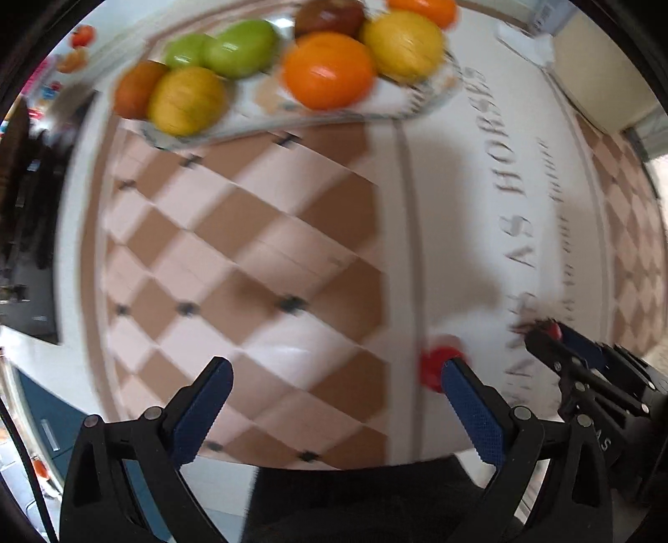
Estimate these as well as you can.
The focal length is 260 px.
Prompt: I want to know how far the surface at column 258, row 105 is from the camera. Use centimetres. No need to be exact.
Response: 16 cm

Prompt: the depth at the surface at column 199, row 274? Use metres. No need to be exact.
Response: 0.17 m

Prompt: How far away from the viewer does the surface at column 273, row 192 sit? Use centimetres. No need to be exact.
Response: 17 cm

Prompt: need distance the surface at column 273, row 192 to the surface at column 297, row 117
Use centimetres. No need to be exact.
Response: 6 cm

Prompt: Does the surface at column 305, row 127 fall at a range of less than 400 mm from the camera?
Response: Yes

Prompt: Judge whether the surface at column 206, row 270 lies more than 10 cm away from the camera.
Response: Yes

